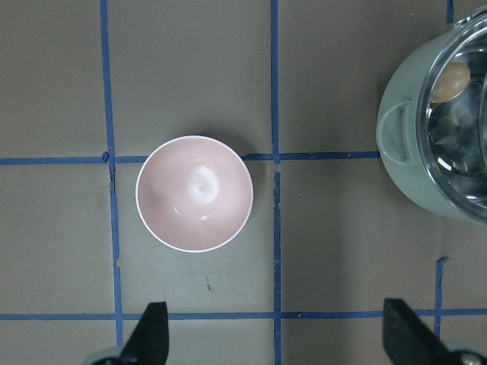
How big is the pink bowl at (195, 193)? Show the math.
Actual size ≈ 14.7 cm
Edges: (135, 194), (253, 194)
Apparent size = 253 - 135 = 118 px
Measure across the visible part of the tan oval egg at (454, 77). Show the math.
Actual size ≈ 5.1 cm
Edges: (442, 102), (462, 63)
Apparent size = √((462 - 442)² + (102 - 63)²) = 44 px
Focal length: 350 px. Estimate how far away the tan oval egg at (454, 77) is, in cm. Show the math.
Distance from the camera = focal length · actual size / apparent size = 350 · 5.1 / 44 = 40.6 cm
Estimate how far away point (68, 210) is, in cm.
52.0
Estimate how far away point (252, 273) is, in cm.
52.5
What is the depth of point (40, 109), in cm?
50.6
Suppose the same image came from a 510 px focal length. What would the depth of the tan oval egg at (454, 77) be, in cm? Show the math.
Distance from the camera = focal length · actual size / apparent size = 510 · 5.1 / 44 = 59.1 cm
